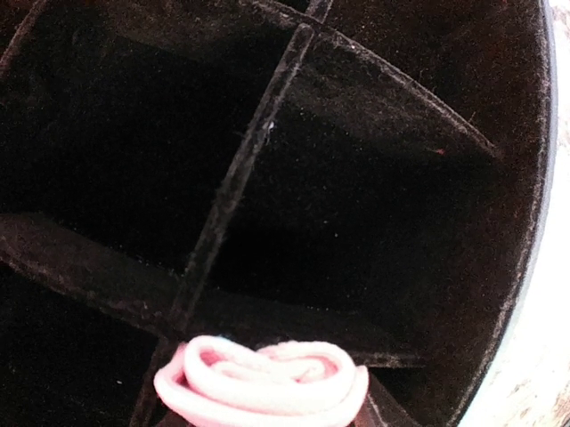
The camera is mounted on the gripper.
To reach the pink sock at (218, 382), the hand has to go left.
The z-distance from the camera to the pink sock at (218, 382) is two inches.
